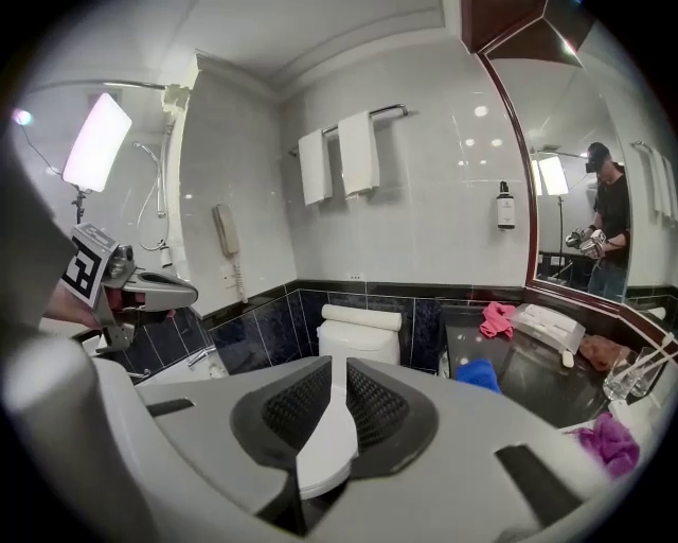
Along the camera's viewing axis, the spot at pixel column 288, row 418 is 6.5 centimetres out.
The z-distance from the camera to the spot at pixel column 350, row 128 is 52.5 centimetres.
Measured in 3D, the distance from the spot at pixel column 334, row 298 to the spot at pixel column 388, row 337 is 36.3 centimetres.
